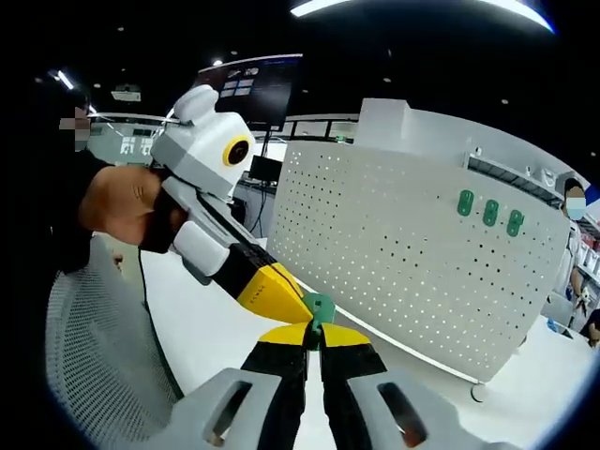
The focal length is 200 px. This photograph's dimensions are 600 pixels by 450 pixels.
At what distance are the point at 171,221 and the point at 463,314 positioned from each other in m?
0.43

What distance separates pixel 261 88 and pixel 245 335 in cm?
79.4

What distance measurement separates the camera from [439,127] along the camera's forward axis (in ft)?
6.92

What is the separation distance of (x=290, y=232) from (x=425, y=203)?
0.35 meters

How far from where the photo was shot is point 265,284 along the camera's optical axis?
8.9cm

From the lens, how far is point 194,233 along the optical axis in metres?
0.09

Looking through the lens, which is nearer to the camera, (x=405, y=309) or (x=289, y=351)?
(x=289, y=351)

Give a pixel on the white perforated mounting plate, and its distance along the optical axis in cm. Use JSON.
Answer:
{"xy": [403, 244], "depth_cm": 33.9}

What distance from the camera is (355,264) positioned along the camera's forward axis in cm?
40.9

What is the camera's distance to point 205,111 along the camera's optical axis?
113 millimetres

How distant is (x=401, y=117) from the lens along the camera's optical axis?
2.31 meters

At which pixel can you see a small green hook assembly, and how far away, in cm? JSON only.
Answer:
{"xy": [322, 308], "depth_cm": 12.1}

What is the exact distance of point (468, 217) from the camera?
0.837 ft

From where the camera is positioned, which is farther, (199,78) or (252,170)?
(252,170)

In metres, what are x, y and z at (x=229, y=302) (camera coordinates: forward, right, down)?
(0.374, -0.168, 0.152)

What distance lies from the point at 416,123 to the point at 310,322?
3172 mm

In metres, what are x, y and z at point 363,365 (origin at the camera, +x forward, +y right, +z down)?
(0.061, 0.020, 0.051)

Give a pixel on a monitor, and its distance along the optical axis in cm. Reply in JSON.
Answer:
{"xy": [253, 89], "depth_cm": 61.7}

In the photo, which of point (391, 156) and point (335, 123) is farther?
point (335, 123)

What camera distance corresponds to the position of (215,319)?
314 mm
